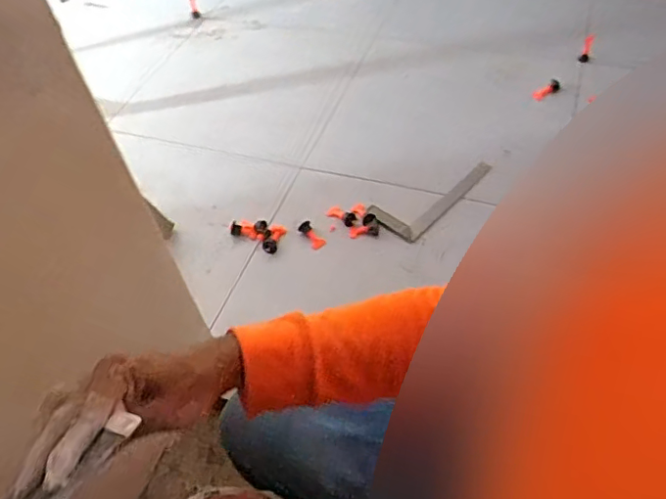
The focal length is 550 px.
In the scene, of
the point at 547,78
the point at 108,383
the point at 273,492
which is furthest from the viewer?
the point at 547,78

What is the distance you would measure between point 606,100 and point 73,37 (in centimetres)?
196.2

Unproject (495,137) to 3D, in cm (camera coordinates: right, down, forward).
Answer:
(45.5, -31.5, 155.2)

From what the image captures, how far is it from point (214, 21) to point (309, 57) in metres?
0.432

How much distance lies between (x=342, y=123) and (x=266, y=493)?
130.7cm

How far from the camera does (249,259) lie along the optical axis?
120.7cm

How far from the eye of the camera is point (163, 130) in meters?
1.559

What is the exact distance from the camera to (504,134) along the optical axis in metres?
1.546

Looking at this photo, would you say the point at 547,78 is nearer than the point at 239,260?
No

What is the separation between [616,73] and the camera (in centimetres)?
154.0

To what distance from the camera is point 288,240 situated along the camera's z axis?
1240mm

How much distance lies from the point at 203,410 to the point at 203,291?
2.425 feet

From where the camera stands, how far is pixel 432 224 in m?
1.250

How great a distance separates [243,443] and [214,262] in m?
0.797

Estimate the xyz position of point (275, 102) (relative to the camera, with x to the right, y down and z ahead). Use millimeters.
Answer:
(-167, -429, 1606)

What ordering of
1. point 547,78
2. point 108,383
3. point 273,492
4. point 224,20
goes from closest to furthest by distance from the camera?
1. point 108,383
2. point 273,492
3. point 547,78
4. point 224,20

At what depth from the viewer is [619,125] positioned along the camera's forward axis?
5.069 ft

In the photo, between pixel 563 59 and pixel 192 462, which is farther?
pixel 563 59

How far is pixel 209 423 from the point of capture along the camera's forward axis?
433mm

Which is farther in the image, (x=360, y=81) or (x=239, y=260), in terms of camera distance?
(x=360, y=81)

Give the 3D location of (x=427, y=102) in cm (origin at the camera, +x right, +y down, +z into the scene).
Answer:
(27.1, -42.2, 158.3)

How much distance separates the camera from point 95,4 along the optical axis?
2.213m

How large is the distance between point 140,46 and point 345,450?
1.733 metres
